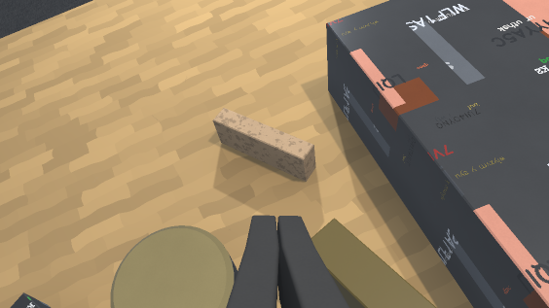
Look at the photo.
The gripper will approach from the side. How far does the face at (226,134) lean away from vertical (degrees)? 0
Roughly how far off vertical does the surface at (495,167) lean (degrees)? 90
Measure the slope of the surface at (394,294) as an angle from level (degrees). 0
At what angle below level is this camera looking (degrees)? 53
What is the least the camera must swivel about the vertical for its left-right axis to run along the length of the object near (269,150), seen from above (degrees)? 33
